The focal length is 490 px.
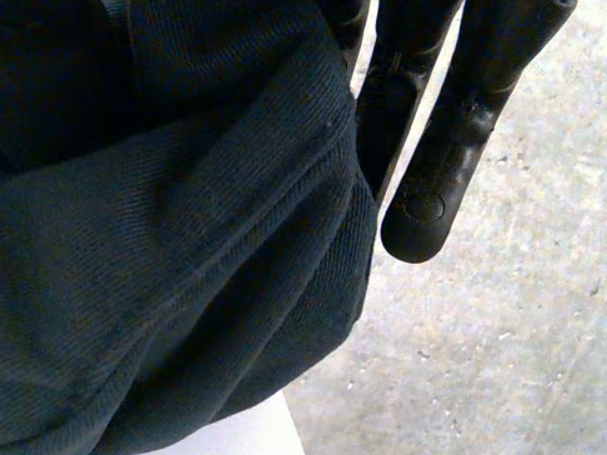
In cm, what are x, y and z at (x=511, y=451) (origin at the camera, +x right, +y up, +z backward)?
(29.9, -32.3, -71.8)

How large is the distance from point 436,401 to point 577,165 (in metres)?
0.34

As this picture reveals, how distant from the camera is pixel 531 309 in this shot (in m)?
0.65

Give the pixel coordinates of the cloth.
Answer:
[118, 276]

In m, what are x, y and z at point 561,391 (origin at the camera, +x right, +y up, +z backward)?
(0.358, -0.230, -0.704)

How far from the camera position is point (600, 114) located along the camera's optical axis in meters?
0.59

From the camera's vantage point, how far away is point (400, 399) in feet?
2.11

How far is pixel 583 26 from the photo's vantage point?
22.13 inches

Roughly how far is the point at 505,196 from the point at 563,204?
0.08 meters

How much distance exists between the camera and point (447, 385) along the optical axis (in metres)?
0.66

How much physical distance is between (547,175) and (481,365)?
25.3 cm

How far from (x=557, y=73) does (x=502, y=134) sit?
0.09 m

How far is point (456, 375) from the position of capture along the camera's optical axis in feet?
2.14

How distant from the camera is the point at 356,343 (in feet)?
1.98

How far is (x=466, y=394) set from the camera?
667mm
